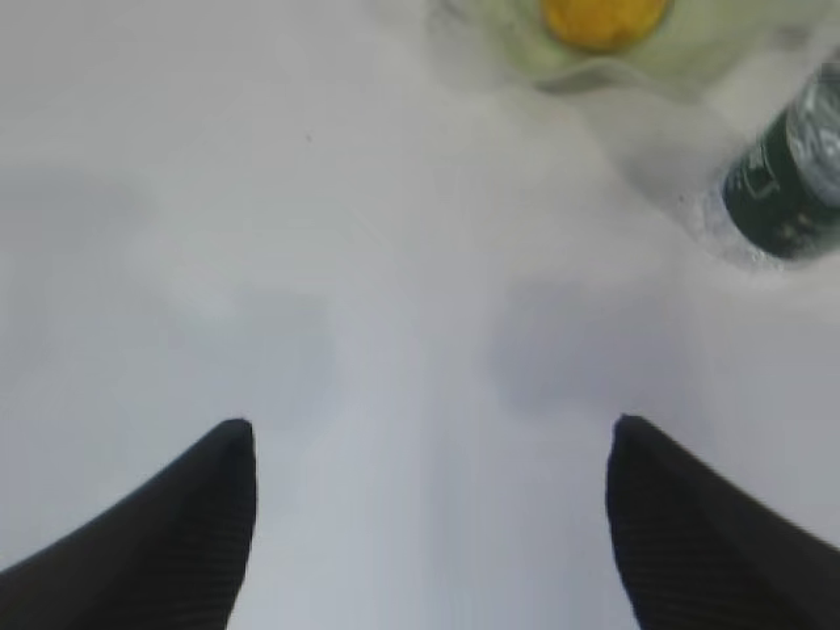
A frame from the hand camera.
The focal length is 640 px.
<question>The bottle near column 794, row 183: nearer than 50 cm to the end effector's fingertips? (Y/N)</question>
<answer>Y</answer>
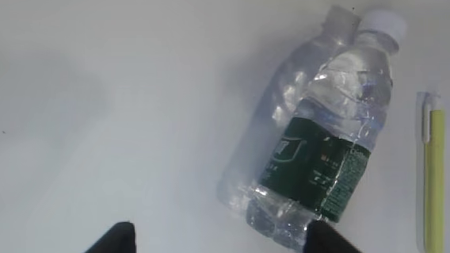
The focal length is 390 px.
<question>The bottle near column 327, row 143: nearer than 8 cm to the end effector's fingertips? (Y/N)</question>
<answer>N</answer>
